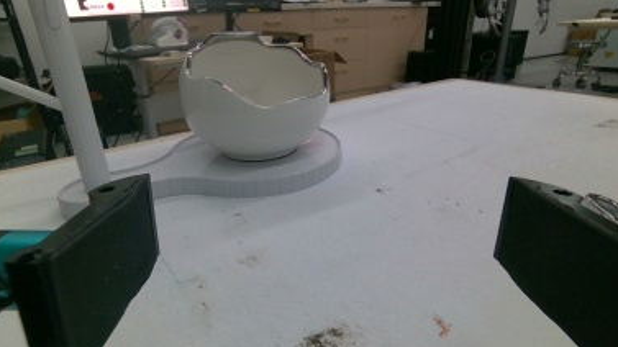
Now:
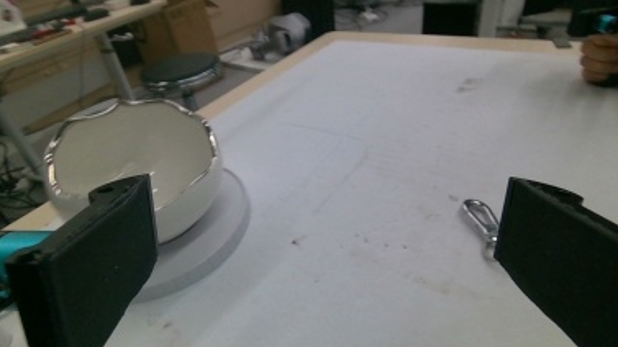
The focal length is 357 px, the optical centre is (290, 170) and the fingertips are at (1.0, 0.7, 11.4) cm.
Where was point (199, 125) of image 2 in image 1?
[314, 70]
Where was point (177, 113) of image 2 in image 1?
[299, 59]
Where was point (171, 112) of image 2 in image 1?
[294, 57]
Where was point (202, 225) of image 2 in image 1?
[290, 158]
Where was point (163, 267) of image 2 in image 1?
[247, 174]
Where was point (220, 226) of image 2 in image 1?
[307, 161]
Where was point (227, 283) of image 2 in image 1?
[302, 202]
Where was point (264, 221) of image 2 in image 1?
[352, 172]
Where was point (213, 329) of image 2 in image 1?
[279, 226]
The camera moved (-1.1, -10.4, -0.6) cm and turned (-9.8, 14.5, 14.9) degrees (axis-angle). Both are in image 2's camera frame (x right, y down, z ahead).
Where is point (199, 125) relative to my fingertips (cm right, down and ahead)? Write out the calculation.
Match in image 1: (314, 70)
Lens distortion: small
With the camera's turn undone = (314, 70) rotated by (9.8, -14.5, -14.9) degrees = (184, 6)
Parallax in y = 6 - 125 = -119 px
Pixels from centre = 6 - 170 = -164 px
Depth = (focal length · move down - pixels from centre · move ahead) / parallax = (357 · (-10.4) - (-164) · (-0.6)) / (-119) = (-3712.8 - 98.4) / (-119) = -3811.2 / (-119) = 32.0 cm
Right of the camera = (x - centre x) · depth / focal length = (199 - 290) · 32.0 / 357 = -8.2 cm
Down from the camera = (y - centre y) · depth / focal length = (125 - 170) · 32.0 / 357 = -4.0 cm
Offset = (right, down, depth) - fingertips = (-8.2, -4.0, 32.0) - (1.0, 0.7, 11.4) = (-9.2, -4.7, 20.6) cm
Would the fingertips close on that exact spot? no
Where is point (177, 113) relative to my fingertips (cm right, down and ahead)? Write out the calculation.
Match in image 1: (299, 59)
Lens distortion: small
With the camera's turn undone = (299, 59) rotated by (9.8, -14.5, -14.9) degrees = (164, -4)
Parallax in y = -4 - 113 = -117 px
Pixels from centre = -4 - 170 = -174 px
Depth = (focal length · move down - pixels from centre · move ahead) / parallax = (357 · (-10.4) - (-174) · (-0.6)) / (-117) = (-3712.8 - 104.4) / (-117) = -3817.2 / (-117) = 32.6 cm
Right of the camera = (x - centre x) · depth / focal length = (177 - 290) · 32.6 / 357 = -10.3 cm
Down from the camera = (y - centre y) · depth / focal length = (113 - 170) · 32.6 / 357 = -5.2 cm
Offset = (right, down, depth) - fingertips = (-10.3, -5.2, 32.6) - (1.0, 0.7, 11.4) = (-11.3, -5.9, 21.2) cm
Would the fingertips close on that exact spot? no
